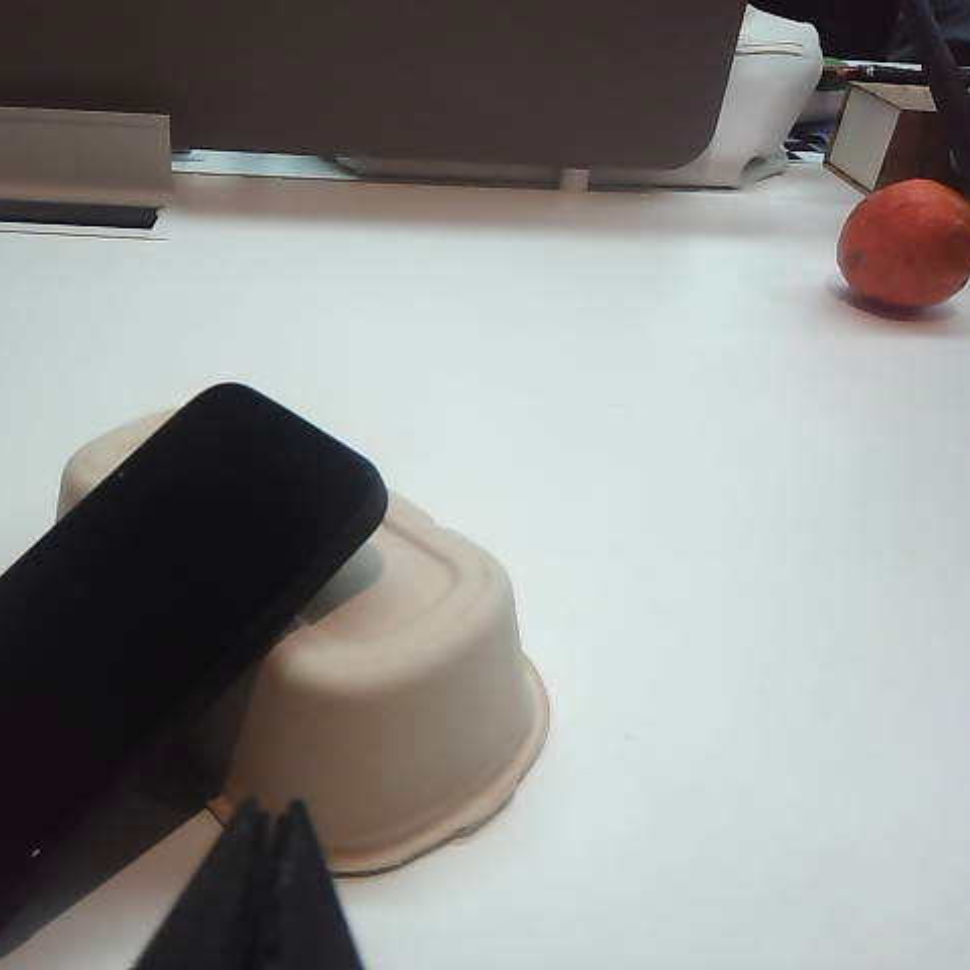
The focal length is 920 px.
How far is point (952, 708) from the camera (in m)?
0.300
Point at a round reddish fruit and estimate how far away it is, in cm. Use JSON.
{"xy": [912, 245], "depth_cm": 54.6}
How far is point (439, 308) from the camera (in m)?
0.552
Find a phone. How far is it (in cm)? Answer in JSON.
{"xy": [100, 667], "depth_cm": 23.5}
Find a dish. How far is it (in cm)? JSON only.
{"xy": [411, 708], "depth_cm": 23.3}
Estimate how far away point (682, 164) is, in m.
0.761
